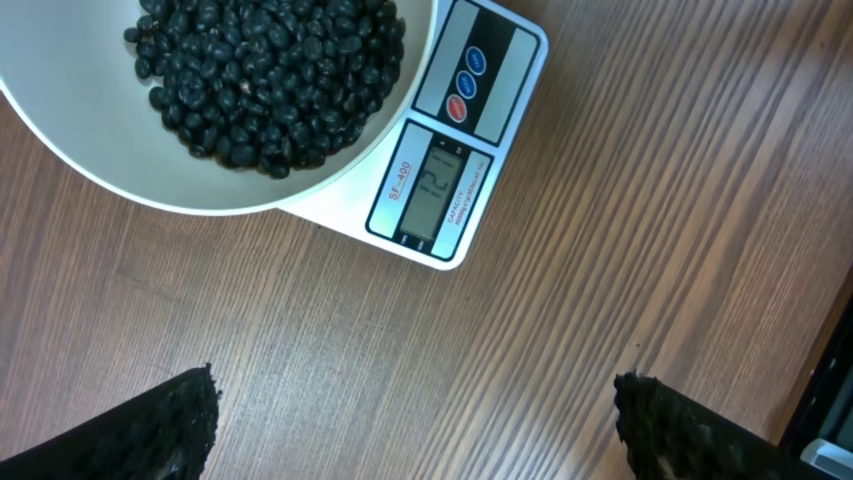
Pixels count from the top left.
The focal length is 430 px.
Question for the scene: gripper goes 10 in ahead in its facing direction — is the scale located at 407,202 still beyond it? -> No
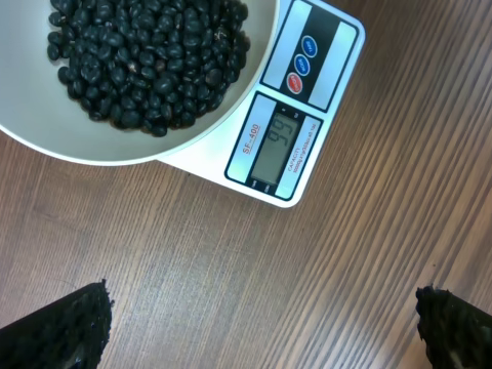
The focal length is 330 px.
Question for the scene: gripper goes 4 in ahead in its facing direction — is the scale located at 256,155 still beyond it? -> Yes
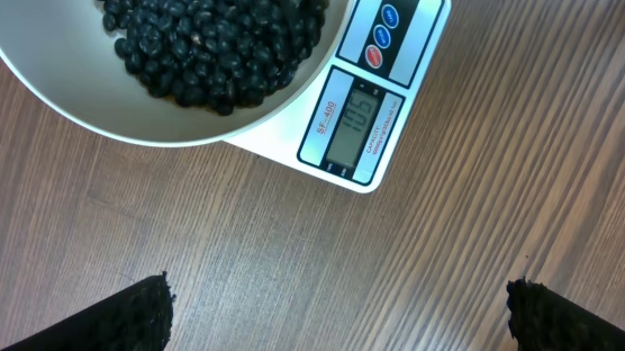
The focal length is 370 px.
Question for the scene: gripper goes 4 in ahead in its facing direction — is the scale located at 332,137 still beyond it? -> Yes
